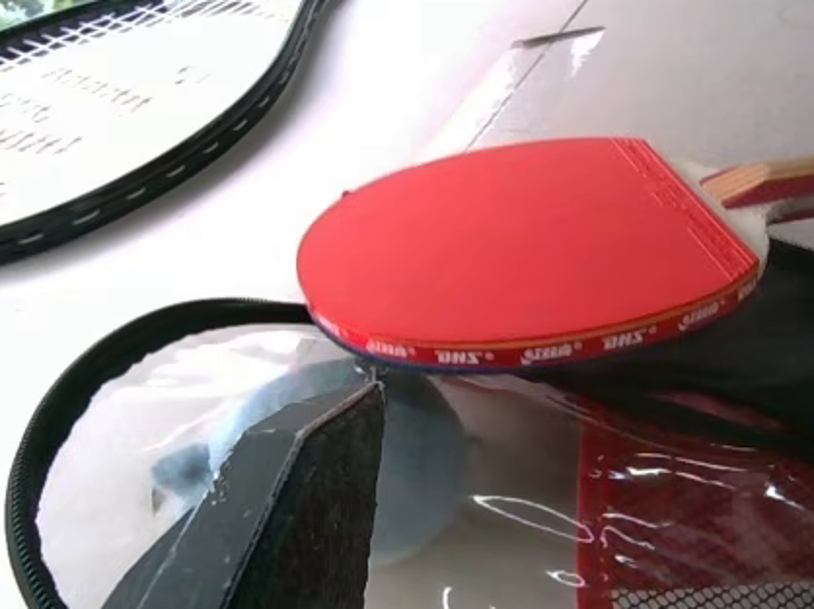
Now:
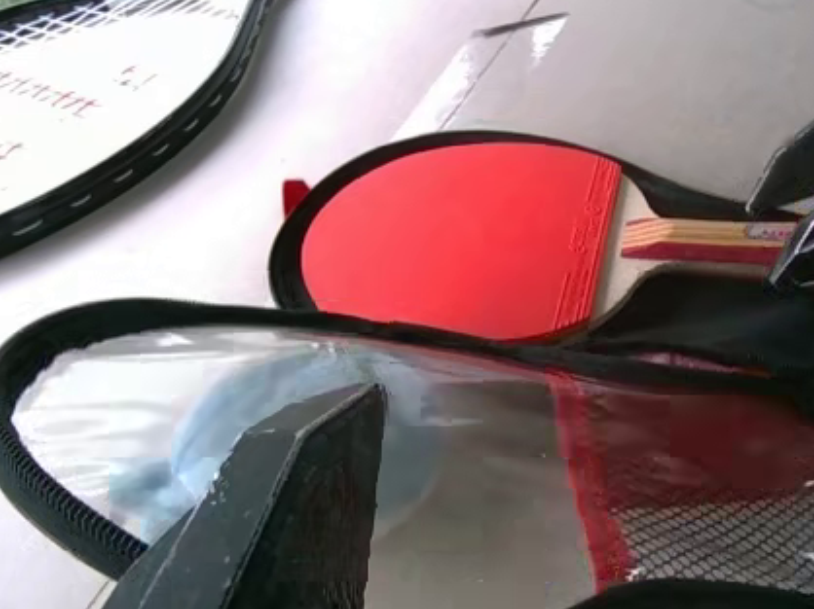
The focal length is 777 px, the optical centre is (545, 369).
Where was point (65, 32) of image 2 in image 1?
[125, 31]
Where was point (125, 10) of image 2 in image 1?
[182, 12]
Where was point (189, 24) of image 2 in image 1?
[242, 26]
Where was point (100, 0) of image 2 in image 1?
[158, 2]
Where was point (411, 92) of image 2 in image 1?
[452, 98]
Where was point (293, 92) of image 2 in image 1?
[338, 95]
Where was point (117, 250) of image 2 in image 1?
[168, 241]
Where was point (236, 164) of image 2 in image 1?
[282, 163]
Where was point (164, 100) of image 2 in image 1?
[216, 99]
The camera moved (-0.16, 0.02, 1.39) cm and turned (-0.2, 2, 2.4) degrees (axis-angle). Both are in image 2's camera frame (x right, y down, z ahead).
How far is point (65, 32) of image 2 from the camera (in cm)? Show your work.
In image 1: (125, 31)
Lens distortion: too large to triangulate
Depth ≈ 52.1 cm
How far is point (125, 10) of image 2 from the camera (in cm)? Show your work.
In image 1: (182, 12)
Lens distortion: small
Without the rotation = (182, 12) rotated by (0.2, -2, -2.4) degrees = (133, 19)
Shift in y = 19 - 10 = 9 px, too small to triangulate
Depth ≈ 53.9 cm
